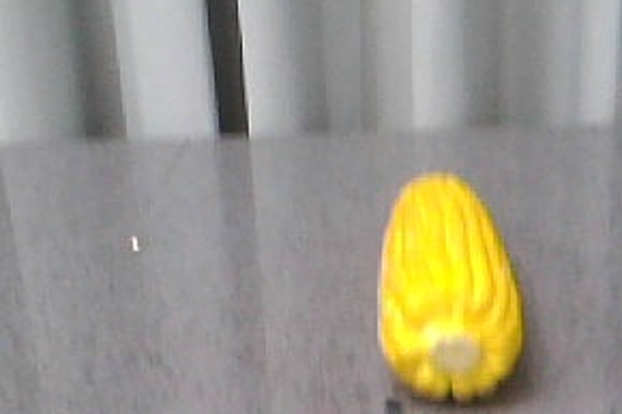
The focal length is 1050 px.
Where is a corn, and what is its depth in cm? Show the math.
Location: (447, 294)
Endpoints: (380, 287), (515, 287)
Size in pixels = 515 - 380 = 135 px
True size ≈ 4.9 cm
Distance from the camera = focal length * true size / size in pixels = 1050 * 4.9 / 135 = 38.1 cm
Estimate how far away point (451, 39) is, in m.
0.69
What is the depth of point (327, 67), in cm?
71.9
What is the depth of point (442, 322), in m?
0.36
